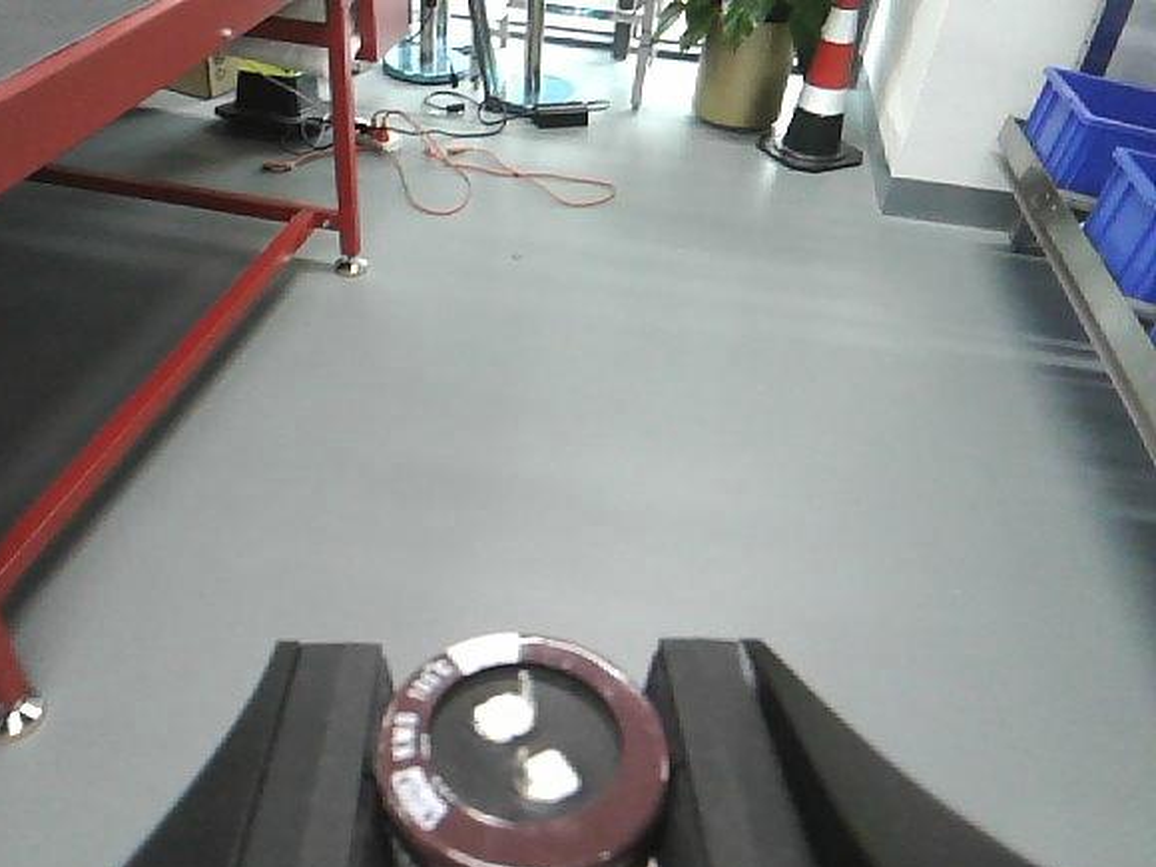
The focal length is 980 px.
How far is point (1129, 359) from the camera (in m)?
1.663
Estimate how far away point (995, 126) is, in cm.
248.6
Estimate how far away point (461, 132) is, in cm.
294.2
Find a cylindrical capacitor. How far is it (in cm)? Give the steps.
Pixel: (521, 752)
Opposite edges: (383, 795), (664, 795)
Size in the image = 664 − 383 = 281 px
True size ≈ 2.8 cm
Depth = focal length × true size ÷ size in the image = 980 × 2.8 ÷ 281 = 9.8 cm
